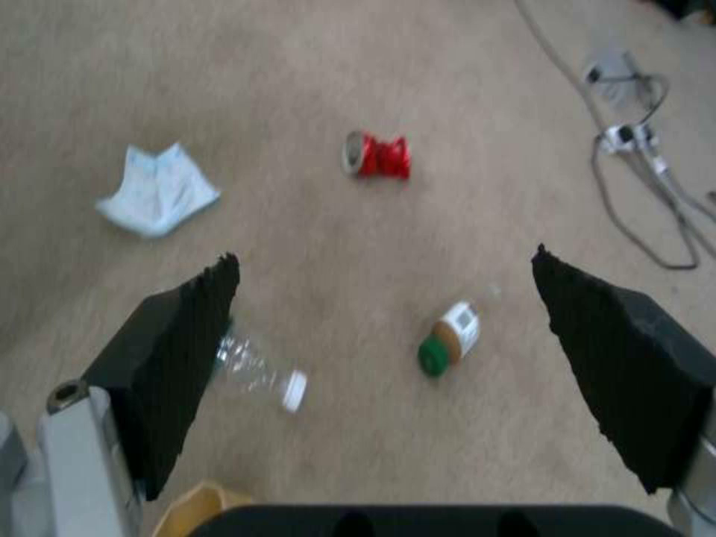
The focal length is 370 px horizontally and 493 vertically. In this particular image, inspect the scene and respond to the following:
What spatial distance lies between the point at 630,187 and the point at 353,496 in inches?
38.37

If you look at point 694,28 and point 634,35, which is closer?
point 634,35

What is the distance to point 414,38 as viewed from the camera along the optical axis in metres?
0.919

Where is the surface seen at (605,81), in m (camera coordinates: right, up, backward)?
(0.808, 0.458, -1.178)

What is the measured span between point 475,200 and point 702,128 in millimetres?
1278

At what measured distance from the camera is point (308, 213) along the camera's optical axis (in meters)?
0.556

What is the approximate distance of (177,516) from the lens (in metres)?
0.291

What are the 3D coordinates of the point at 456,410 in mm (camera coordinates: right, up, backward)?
(134, -145, -492)

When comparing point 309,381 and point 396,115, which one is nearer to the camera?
point 309,381

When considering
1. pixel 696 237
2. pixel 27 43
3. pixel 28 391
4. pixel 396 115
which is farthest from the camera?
pixel 696 237

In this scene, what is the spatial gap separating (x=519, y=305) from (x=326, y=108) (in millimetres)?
435

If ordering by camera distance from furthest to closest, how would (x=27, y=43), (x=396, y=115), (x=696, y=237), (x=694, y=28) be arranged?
(x=694, y=28) > (x=696, y=237) > (x=396, y=115) > (x=27, y=43)

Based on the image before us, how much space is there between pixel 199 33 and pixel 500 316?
0.644m

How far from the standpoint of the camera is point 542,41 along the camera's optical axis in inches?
47.55

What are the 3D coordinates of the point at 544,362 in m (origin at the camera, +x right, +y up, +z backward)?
(0.301, -0.114, -0.583)

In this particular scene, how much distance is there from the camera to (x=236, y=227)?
19.75 inches

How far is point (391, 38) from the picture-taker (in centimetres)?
88.0

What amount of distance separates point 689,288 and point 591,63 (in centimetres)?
73.4

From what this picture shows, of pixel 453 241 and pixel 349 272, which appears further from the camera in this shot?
pixel 453 241

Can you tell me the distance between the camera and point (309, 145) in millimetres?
621

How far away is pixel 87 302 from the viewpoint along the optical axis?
15.67 inches

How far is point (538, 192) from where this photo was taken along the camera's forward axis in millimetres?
793

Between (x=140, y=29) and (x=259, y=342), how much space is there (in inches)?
18.58
